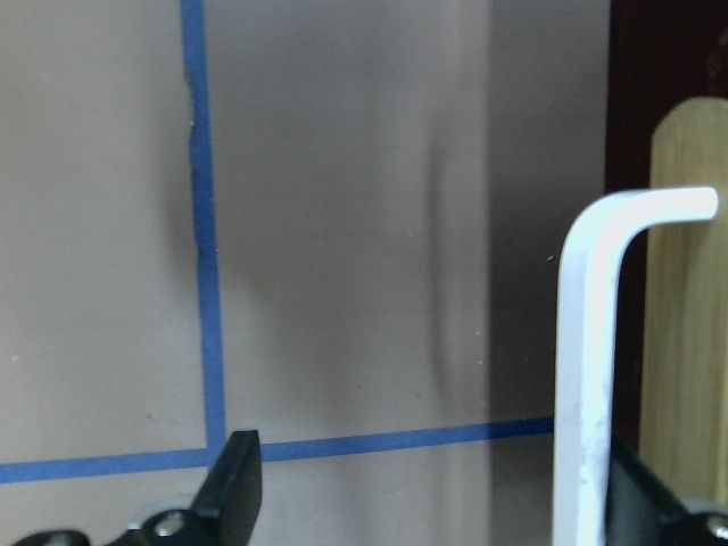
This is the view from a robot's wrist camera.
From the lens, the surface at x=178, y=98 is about 0.240 metres away.
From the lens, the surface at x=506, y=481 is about 0.301 metres away.
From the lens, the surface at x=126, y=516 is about 0.259 metres away.
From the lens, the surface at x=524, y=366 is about 0.294 metres away.
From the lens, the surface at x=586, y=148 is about 0.285 metres away.
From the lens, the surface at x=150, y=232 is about 0.245 metres away.
